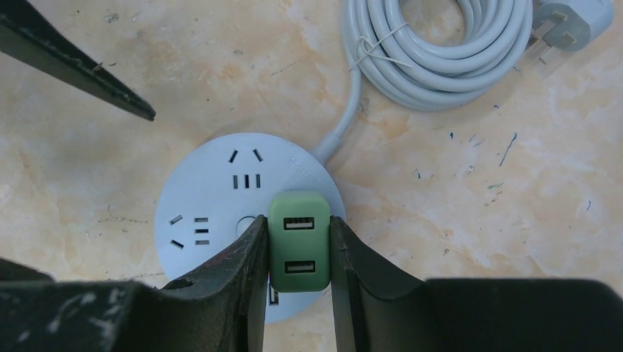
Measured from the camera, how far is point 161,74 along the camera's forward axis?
0.205 m

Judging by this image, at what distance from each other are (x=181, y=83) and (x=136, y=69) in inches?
1.21

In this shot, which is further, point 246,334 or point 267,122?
point 267,122

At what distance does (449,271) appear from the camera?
0.681 ft

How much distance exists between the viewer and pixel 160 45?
8.06 inches

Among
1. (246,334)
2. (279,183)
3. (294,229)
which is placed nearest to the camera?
(246,334)

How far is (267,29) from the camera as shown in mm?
206

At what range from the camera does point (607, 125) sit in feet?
0.685

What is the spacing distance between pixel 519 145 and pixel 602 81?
0.071 m

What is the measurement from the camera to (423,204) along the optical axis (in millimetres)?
207

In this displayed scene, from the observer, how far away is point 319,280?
129mm

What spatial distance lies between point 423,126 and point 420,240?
7.4 cm

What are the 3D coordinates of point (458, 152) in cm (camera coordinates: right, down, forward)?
(9.6, -1.7, 20.8)

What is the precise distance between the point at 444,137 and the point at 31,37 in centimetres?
21.0

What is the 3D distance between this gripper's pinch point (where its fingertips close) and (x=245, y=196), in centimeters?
4.2

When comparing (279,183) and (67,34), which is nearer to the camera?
(279,183)

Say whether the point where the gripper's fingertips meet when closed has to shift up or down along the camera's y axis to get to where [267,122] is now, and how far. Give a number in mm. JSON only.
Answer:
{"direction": "up", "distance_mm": 56}

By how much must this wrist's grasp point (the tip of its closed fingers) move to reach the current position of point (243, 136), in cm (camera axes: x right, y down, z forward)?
(-3.4, -4.3, 2.6)

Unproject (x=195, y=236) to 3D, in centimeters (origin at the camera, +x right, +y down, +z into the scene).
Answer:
(-6.4, 3.2, 17.4)

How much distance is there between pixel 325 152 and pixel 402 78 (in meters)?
0.064

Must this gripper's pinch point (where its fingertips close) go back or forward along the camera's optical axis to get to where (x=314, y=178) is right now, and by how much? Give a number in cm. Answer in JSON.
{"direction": "forward", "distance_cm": 2.6}

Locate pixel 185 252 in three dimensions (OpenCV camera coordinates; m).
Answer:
(-0.070, 0.041, 0.174)

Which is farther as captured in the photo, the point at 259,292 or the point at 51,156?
the point at 51,156

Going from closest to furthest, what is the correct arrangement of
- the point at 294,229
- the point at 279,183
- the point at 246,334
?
the point at 246,334 → the point at 294,229 → the point at 279,183

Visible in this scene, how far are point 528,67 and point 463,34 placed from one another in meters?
0.049

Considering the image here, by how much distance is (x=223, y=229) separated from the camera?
17.5cm

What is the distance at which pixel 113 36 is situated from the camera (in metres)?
0.204
